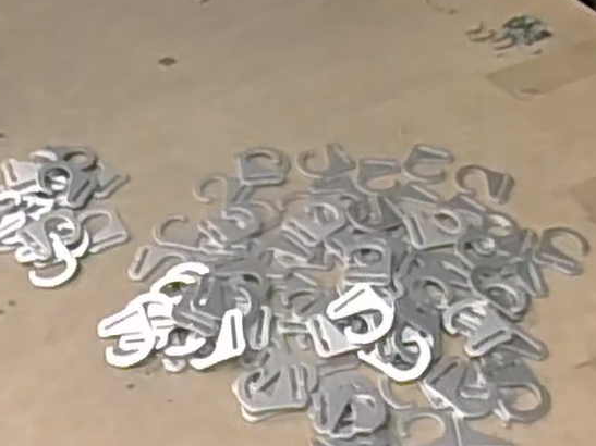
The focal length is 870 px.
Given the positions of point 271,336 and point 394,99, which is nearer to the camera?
point 271,336

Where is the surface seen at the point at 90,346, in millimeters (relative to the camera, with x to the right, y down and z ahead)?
(-139, 83, 577)

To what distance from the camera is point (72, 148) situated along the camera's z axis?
0.72 m

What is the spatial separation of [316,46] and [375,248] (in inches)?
11.20

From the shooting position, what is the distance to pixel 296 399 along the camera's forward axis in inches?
21.34

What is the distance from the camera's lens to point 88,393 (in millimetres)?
545

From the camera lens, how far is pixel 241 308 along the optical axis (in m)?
0.59

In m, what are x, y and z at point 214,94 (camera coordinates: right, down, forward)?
(-0.076, -0.116, 0.788)

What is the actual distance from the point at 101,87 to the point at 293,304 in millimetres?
323

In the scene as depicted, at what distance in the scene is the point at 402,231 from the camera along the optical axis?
653 mm

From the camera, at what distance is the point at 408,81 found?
31.76 inches

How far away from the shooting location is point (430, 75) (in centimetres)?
81.3

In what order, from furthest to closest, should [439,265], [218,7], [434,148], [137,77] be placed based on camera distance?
[218,7]
[137,77]
[434,148]
[439,265]

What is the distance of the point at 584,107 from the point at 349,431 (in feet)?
1.32

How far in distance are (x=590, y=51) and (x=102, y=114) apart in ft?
1.50

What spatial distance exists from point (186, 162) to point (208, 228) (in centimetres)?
8.7

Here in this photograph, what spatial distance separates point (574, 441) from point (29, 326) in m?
0.36

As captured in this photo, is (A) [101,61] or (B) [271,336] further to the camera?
(A) [101,61]

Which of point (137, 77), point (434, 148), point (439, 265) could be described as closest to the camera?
point (439, 265)

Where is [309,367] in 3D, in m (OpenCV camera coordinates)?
(0.008, 0.093, 0.560)

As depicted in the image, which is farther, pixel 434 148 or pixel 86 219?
pixel 434 148

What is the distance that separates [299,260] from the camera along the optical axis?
2.083 feet

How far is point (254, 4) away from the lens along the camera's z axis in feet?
2.97
